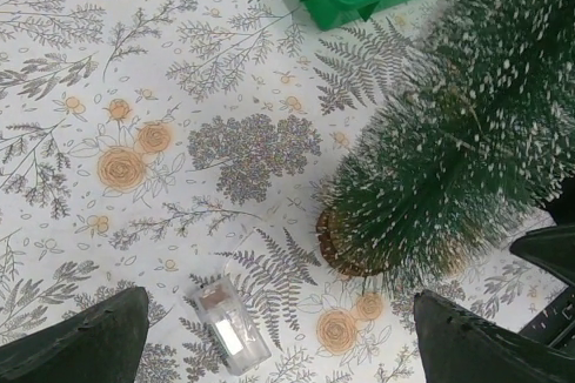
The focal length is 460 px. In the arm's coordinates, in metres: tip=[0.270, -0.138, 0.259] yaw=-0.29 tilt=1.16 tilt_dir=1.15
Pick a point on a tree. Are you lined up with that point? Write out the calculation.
Tree: at (542, 39)
Spot straight below the gripper: (194, 342)
Offset right in the image ≈ 0.085 m
Offset up in the image ≈ 0.091 m
Image right, in the arm's axes = (cos(yaw), sin(yaw)) = (cos(-0.29), sin(-0.29)) = (0.958, -0.286)
Image up, in the arm's axes = (-sin(yaw), cos(yaw)) = (0.286, 0.958)
Move = offset right × image right + offset up × image up = 0.085 × (0.958, -0.286) + 0.091 × (0.286, 0.958) = (0.107, 0.063) m
New position = tip + move = (0.270, -0.138) + (0.107, 0.063) = (0.377, -0.075) m
Distance to move = √(0.107² + 0.063²) = 0.124 m
Lined up (within 0.02 m)? 0.124 ≥ 0.02, so no
